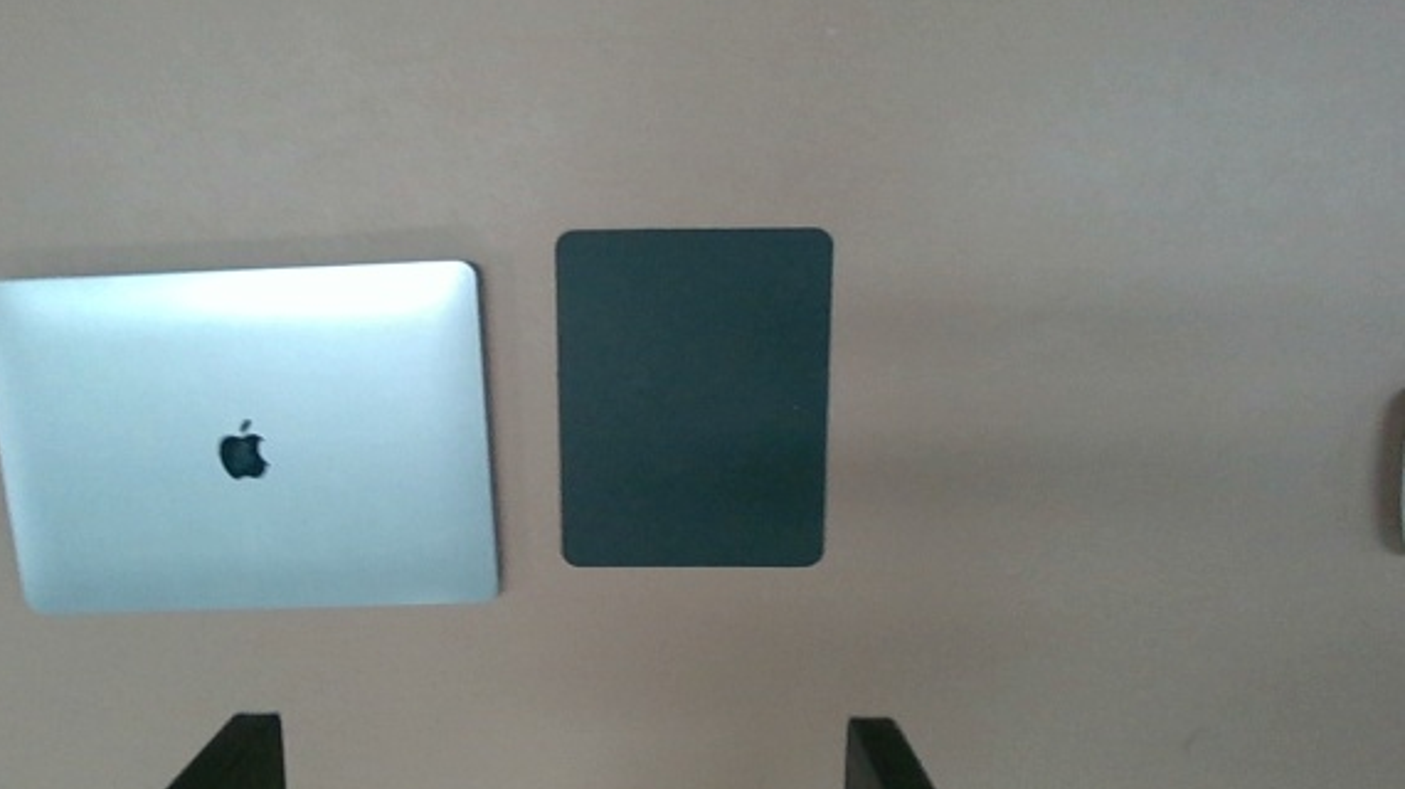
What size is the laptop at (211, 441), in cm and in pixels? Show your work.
Actual size: about 30.7 cm
Opposite edges: (0, 451), (487, 430)
Size in the image = sqrt((487 - 0)^2 + (451 - 430)^2) = 487 px
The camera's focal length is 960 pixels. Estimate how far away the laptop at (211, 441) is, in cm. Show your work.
Distance from the camera = focal length * actual size / size in the image = 960 * 30.7 / 487 = 60.5 cm
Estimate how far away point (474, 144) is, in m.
0.557
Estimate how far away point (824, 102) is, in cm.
55.0
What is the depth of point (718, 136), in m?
0.555
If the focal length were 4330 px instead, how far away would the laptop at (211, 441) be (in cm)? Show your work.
Distance from the camera = focal length * actual size / size in the image = 4330 * 30.7 / 487 = 273.0 cm
